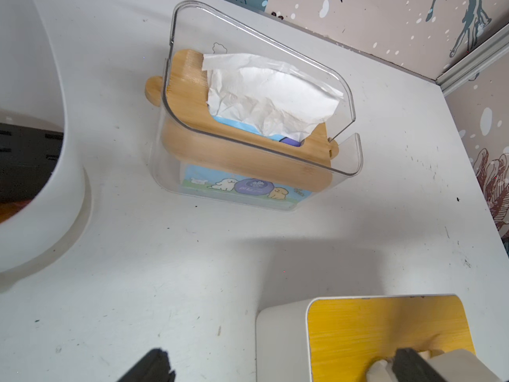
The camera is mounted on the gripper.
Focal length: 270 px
- in gripper-cam coordinates, is the tissue paper @ (266, 99) an up move or a down move?
- Pointing the TCP at the tissue paper @ (266, 99) means moving it in the image up.
- How far does the arm still need to advance before the fingertips are even with the tissue box @ (213, 161), in cm? A rough figure will do.
- Ignoring sideways offset, the tissue box @ (213, 161) is ahead of the fingertips along the gripper's pointing direction by 15 cm.
- Would lining up on the tissue paper @ (266, 99) mean heading right? Write 1 for yes and 0 for no.
- 0
